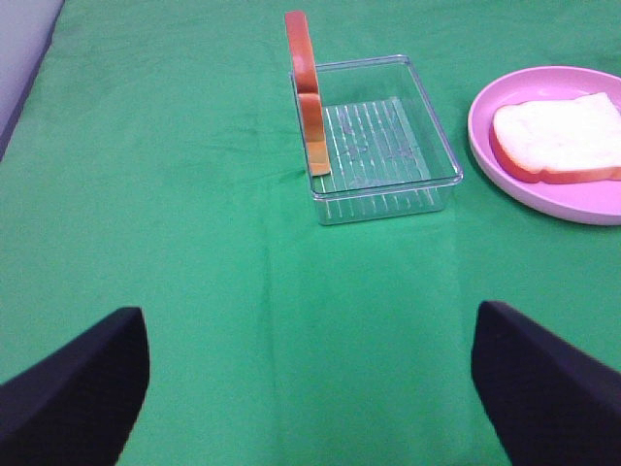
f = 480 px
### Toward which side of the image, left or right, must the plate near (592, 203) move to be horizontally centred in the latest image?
left

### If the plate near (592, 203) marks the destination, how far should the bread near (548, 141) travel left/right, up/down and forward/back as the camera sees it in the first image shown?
right 2.8 cm, down 6.0 cm, back 2.4 cm

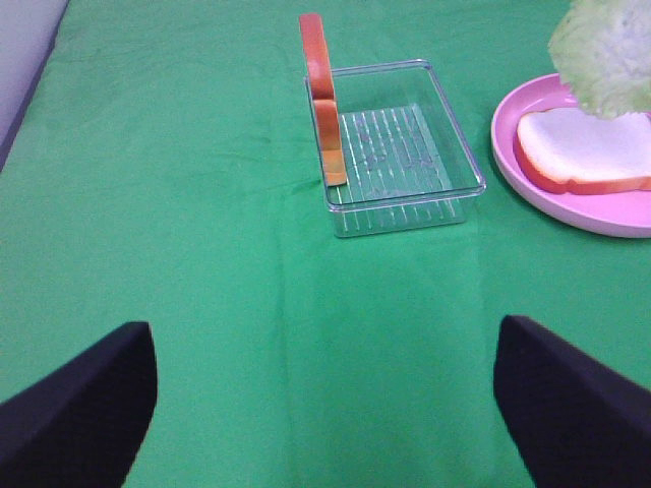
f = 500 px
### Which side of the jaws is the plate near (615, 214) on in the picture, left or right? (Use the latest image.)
right

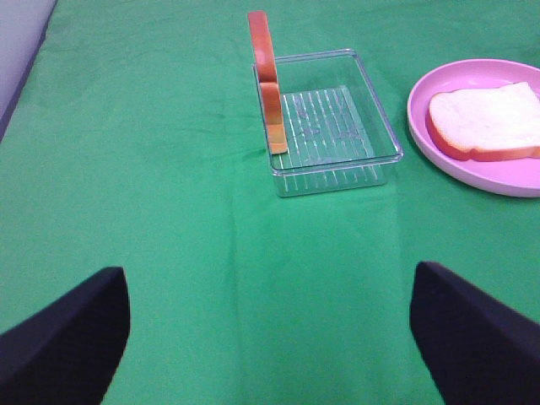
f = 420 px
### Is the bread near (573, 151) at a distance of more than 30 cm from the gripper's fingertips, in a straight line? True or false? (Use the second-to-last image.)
true

